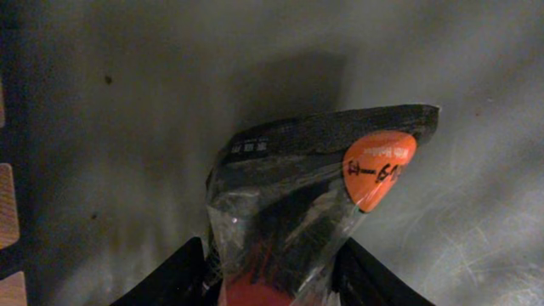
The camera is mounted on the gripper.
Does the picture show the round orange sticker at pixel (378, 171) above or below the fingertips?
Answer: above
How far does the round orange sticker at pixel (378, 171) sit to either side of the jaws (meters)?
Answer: 0.026 to the right
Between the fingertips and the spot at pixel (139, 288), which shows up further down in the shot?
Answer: the spot at pixel (139, 288)
